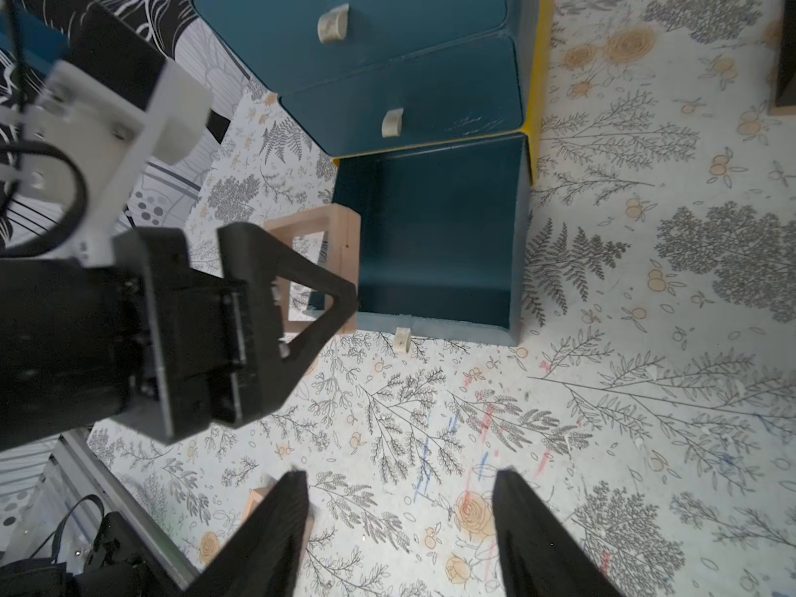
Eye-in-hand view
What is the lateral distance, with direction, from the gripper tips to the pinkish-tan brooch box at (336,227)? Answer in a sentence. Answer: I'd say 3.9 centimeters to the left.
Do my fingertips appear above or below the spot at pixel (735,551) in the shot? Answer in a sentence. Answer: The fingertips appear above the spot at pixel (735,551) in the shot.
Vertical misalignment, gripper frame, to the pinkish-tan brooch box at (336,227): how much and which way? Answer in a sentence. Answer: Jog 3.5 centimeters up.
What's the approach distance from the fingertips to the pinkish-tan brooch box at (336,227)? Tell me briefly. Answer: About 13.0 centimeters along the axis.
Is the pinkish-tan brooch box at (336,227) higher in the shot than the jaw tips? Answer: Yes.
